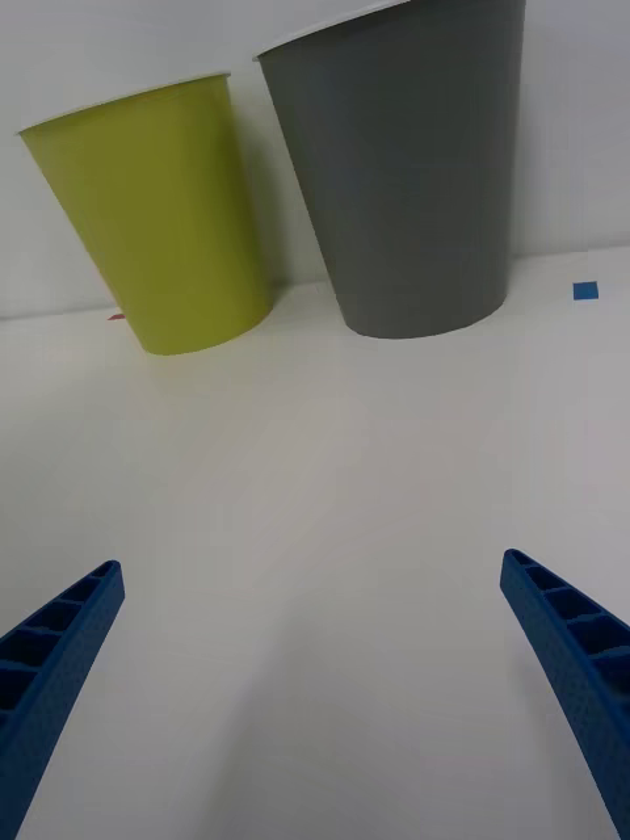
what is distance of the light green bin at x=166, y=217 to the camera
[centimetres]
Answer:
46 cm.
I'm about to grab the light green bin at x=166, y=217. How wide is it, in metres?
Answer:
0.17 m.
